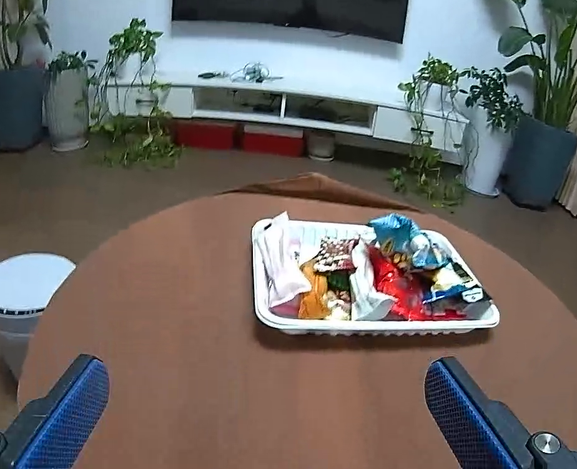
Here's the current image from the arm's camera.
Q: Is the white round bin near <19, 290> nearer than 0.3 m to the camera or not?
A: No
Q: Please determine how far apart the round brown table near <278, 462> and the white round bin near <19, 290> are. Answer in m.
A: 0.69 m
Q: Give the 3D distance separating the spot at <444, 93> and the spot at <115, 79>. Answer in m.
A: 2.07 m
